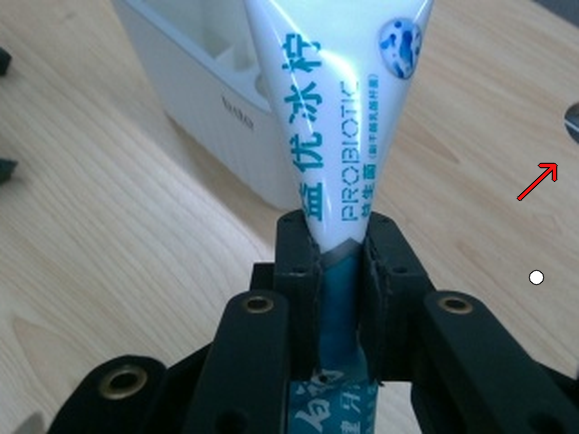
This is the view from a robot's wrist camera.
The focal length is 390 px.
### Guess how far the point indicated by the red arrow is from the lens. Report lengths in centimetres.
28.7 centimeters

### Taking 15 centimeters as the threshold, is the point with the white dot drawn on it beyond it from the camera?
Yes

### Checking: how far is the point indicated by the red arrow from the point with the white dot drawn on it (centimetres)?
9.1 centimeters

